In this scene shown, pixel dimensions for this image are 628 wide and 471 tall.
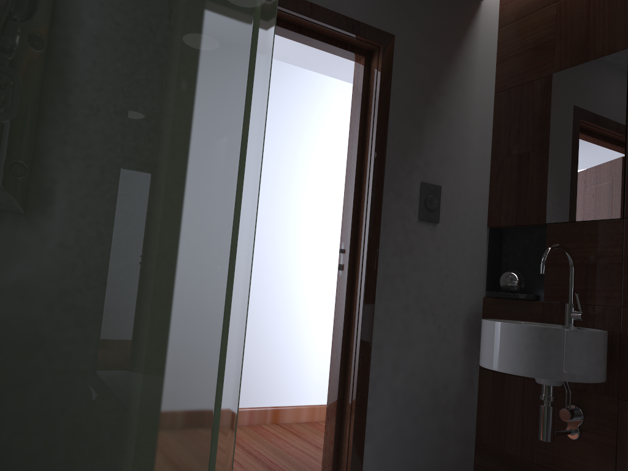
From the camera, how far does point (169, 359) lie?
3.26 ft

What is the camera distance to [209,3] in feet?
3.47

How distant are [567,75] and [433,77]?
0.53 metres

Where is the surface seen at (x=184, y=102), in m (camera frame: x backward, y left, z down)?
(-1.03, 0.24, -0.25)

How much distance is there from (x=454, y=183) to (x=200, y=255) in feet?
5.33

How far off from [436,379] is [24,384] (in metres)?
1.77

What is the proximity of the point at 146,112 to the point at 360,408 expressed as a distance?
1505 mm

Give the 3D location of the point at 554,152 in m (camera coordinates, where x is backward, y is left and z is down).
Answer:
(-2.23, -0.99, -0.34)

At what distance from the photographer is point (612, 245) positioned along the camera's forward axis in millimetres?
1978

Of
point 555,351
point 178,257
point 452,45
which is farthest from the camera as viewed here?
point 452,45

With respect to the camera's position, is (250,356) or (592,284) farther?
(250,356)

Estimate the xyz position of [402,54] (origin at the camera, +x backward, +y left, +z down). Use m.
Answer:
(-2.28, -0.37, -0.76)

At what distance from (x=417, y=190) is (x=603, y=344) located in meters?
0.91

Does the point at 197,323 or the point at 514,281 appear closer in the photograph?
the point at 197,323

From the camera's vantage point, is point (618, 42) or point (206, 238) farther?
point (618, 42)

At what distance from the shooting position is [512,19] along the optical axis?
2.52 m

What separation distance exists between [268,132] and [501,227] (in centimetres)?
182

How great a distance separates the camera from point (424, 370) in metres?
2.27

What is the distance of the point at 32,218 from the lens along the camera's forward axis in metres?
0.89

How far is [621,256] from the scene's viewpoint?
6.38ft

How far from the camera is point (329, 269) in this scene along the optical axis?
3923 mm

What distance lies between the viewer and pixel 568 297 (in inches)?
82.8

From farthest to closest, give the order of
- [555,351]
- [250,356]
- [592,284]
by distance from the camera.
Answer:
[250,356]
[592,284]
[555,351]
